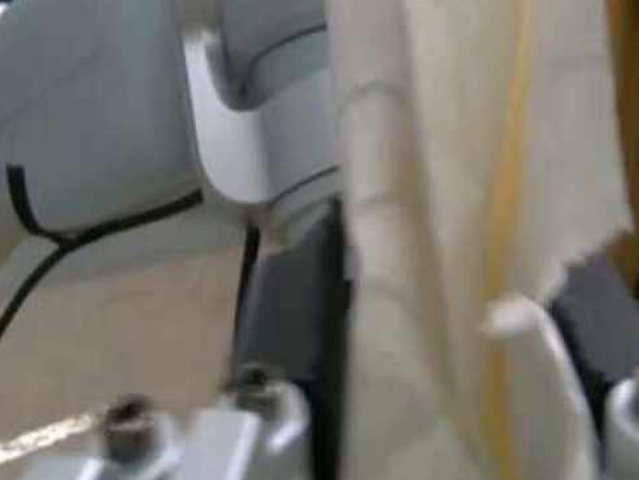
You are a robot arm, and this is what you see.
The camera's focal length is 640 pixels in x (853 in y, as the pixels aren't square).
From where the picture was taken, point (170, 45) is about 0.9 feet away.
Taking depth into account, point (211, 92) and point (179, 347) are 3.9 feet apart.
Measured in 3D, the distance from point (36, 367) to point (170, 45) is 3.7 feet.
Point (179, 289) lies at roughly 5.4 feet from the camera.
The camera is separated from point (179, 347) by 4.5 feet.
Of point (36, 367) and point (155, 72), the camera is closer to point (155, 72).
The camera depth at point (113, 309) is 5.0 feet.
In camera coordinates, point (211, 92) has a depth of 0.7 feet.
